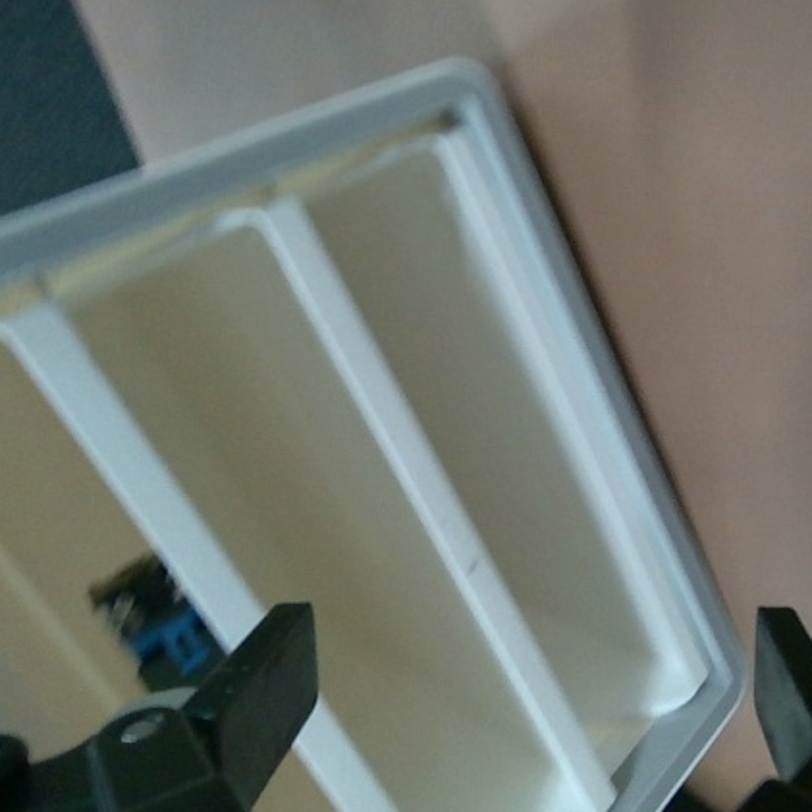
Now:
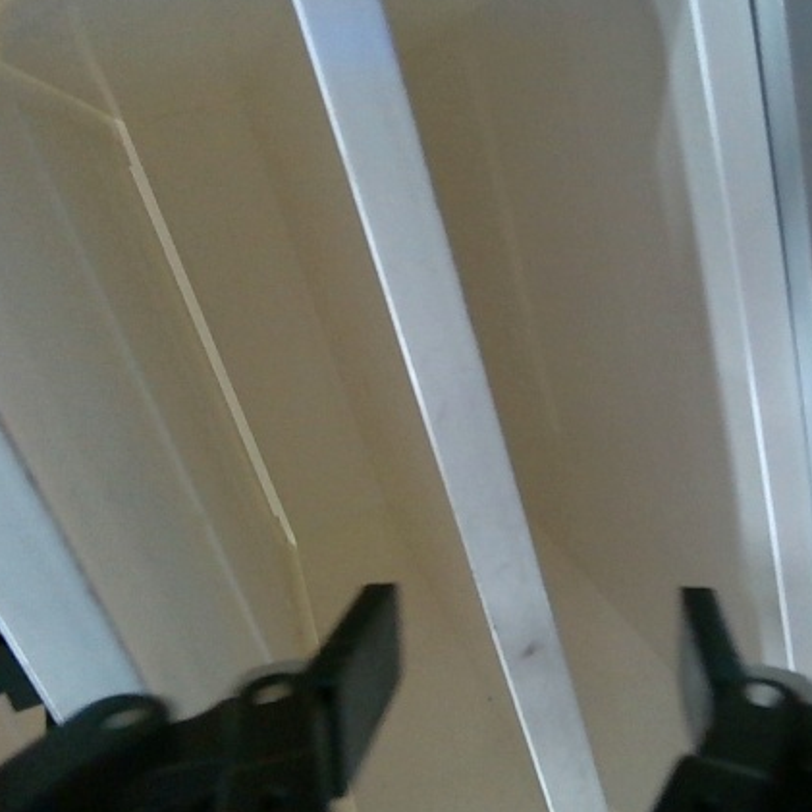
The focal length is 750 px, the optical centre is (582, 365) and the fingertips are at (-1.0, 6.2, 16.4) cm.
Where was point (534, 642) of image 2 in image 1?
[476, 561]
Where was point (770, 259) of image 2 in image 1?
[554, 320]
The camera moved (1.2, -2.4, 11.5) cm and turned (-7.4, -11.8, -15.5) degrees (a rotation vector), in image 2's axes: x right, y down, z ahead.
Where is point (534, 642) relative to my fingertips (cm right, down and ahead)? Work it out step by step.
Same point in image 1: (476, 561)
Lens distortion: small
Without the rotation = (476, 561) rotated by (7.4, 11.8, 15.5) degrees = (596, 446)
Shift in y = 446 - 642 = -196 px
Pixels from centre = 446 - 365 = 81 px
Depth = (focal length * move down - pixels from centre * move ahead) / shift = (750 * (-2.4) - 81 * 11.5) / (-196) = (-1800 - 931.5) / (-196) = -2731.5 / (-196) = 13.9 cm
Right of the camera = (x - centre x) * depth / focal length = (534 - 582) * 13.9 / 750 = -0.9 cm
Down from the camera = (y - centre y) * depth / focal length = (642 - 365) * 13.9 / 750 = 5.1 cm
From the fingertips = (right, down, depth) - fingertips = (-0.9, 5.1, 13.9) - (-1.0, 6.2, 16.4) = (0.1, -1.1, -2.5) cm
Between the fingers? maybe
